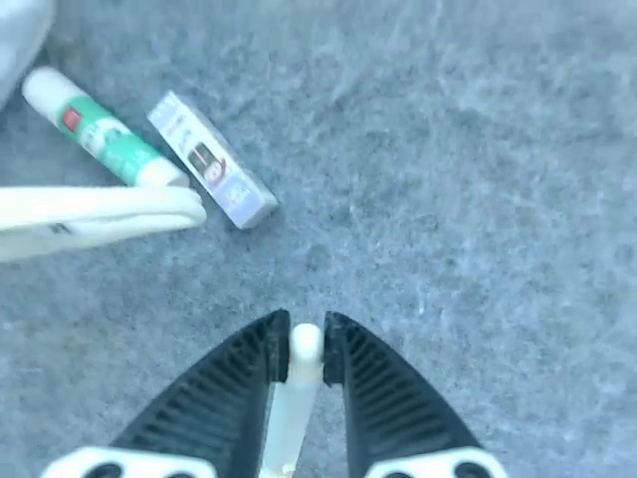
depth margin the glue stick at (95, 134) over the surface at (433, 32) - 29 mm
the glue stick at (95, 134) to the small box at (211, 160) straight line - 56 mm
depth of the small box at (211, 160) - 179 mm
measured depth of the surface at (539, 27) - 153 mm
